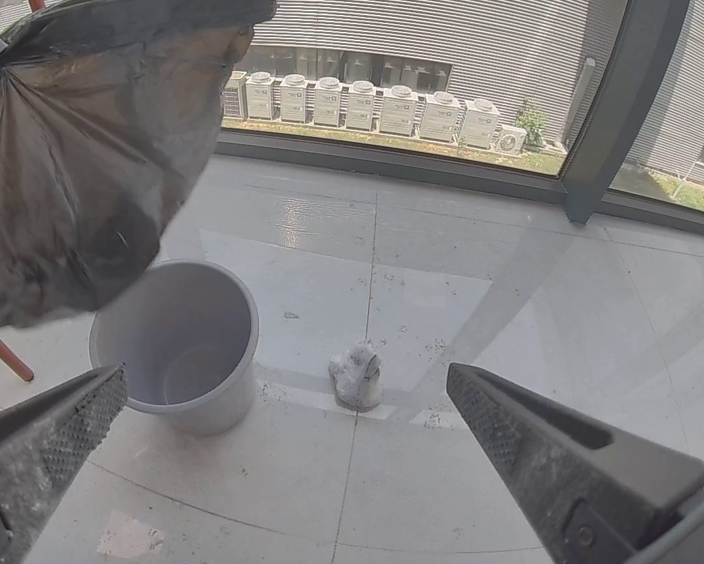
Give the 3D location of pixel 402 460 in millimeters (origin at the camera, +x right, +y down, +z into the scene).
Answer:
(81, 269, 502)

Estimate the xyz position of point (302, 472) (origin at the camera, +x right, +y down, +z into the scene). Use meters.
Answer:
(-0.063, 0.281, 0.475)

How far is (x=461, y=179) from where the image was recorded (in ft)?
2.85

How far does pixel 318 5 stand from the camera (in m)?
0.67

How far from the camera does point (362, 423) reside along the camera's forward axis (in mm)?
529

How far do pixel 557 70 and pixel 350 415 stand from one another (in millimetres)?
957

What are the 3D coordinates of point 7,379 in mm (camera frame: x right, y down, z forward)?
(-400, 146, 281)

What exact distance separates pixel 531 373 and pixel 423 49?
77.3 centimetres

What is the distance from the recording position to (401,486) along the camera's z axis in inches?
18.78

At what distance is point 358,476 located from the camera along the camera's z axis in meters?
0.48

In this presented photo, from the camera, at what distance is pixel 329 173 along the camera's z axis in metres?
0.89

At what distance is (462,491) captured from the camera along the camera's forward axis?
0.48m

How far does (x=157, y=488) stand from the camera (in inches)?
16.02

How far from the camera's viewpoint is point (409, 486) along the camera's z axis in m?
0.48
